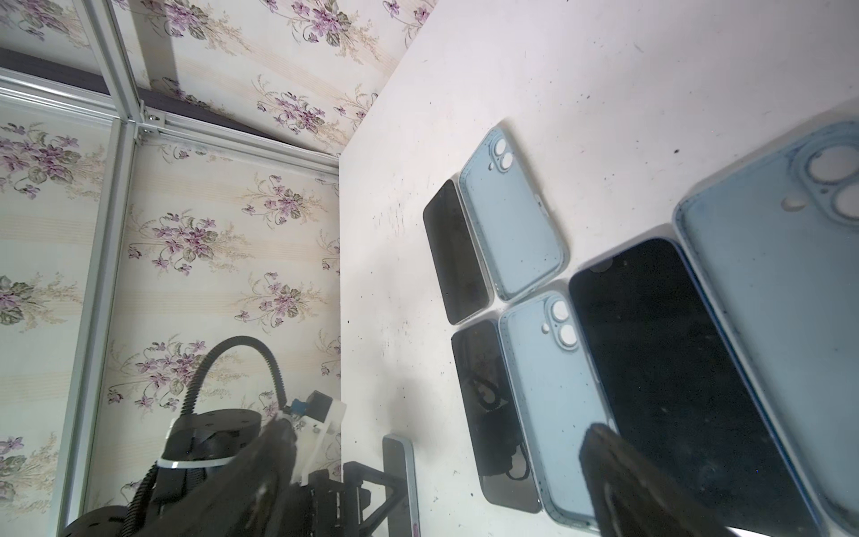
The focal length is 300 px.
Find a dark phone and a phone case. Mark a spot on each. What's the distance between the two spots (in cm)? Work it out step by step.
Dark phone: at (451, 247), depth ≈ 34.2 cm
Phone case: at (520, 241), depth ≈ 27.1 cm
Offset in the image plane ≈ 5.8 cm
Depth offset = 34.2 - 27.1 = 7.1 cm
Distance = √(offset in the image plane² + depth offset²) = √(5.8² + 7.1²) = 9.2 cm
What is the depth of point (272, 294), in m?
0.662
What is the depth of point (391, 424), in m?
0.451
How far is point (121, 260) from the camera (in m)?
0.536
